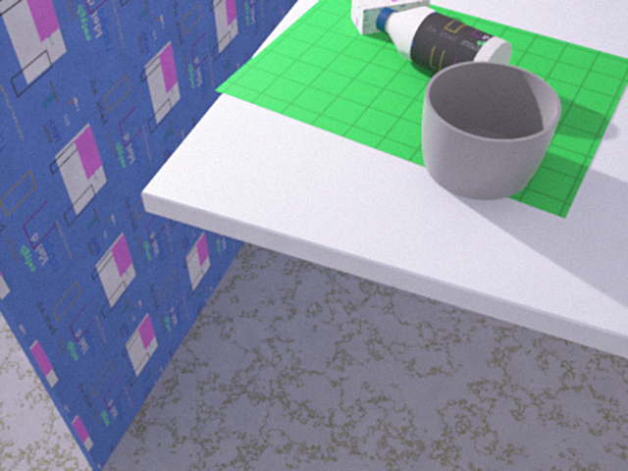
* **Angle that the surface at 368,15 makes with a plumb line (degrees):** 0
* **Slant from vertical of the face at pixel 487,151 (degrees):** 1
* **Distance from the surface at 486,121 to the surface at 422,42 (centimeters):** 12.5
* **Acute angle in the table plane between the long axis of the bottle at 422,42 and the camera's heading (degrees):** 48
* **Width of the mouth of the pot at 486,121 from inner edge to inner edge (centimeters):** 12.1
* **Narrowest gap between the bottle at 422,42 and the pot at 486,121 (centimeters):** 3.8
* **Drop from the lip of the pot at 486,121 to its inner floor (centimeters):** 7.8
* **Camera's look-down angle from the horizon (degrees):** 48
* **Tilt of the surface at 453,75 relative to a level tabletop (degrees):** 89
